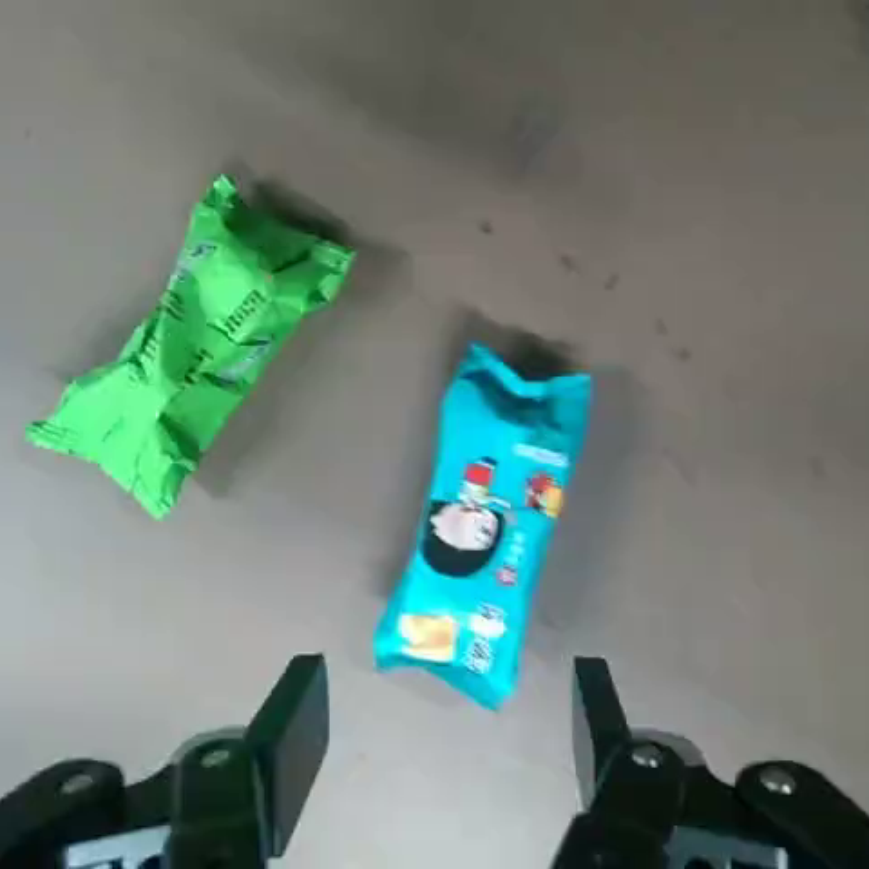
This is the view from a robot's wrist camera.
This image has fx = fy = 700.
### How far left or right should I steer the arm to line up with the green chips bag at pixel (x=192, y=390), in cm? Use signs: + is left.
+9.6

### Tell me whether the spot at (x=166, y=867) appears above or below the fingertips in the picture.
below

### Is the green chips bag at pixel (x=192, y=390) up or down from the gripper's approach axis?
up

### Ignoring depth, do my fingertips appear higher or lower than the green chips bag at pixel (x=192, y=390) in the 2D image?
lower

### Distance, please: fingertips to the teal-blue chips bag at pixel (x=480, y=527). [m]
0.101

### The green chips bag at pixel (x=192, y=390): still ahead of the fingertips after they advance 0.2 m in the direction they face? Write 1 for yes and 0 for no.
0

